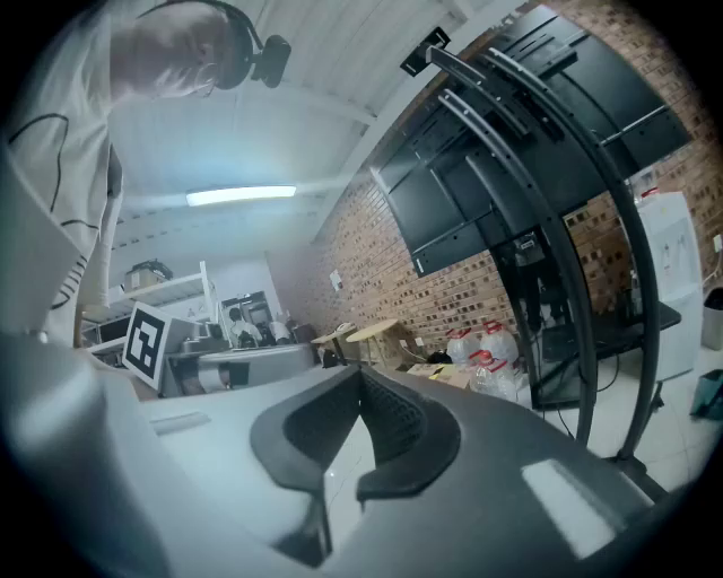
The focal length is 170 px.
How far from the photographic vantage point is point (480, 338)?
3.998 ft

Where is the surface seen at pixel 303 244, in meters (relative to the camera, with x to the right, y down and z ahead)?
(-1.273, -0.813, 3.443)

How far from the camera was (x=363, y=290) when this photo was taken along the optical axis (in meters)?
2.28

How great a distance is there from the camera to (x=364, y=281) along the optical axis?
222.2 cm

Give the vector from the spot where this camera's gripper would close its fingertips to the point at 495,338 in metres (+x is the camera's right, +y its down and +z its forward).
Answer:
(0.878, 0.313, 0.831)

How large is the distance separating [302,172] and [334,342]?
2.56 meters

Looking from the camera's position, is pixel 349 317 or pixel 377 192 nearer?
pixel 377 192

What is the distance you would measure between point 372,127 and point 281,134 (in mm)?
953

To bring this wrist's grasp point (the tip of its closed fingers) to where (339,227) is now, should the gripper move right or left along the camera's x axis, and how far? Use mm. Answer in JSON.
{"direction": "left", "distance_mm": 337}

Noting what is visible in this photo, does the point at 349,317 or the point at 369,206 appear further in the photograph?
the point at 349,317

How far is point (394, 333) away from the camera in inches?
79.07

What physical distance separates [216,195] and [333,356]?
3.33m

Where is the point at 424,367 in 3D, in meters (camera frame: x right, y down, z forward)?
(0.510, 0.715, 1.311)

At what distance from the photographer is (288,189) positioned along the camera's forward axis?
166.4 cm

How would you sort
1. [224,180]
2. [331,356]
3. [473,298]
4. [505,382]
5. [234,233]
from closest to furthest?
1. [505,382]
2. [473,298]
3. [224,180]
4. [234,233]
5. [331,356]

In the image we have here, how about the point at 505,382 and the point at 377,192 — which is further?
the point at 377,192

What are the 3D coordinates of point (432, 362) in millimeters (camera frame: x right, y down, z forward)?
(649, 762, 1471)

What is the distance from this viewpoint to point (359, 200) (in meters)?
1.90

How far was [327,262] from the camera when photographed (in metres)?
2.86

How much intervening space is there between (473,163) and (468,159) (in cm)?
2.5

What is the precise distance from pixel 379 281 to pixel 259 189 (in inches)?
65.36

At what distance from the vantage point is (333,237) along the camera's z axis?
2.52 m

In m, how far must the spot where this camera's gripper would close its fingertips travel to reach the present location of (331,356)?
3.71

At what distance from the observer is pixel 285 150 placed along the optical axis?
1.54 meters

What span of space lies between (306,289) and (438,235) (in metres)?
3.72

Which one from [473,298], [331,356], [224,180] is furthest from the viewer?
[331,356]

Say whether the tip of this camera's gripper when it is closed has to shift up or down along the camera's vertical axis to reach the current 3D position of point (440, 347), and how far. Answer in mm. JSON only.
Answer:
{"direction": "down", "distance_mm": 584}
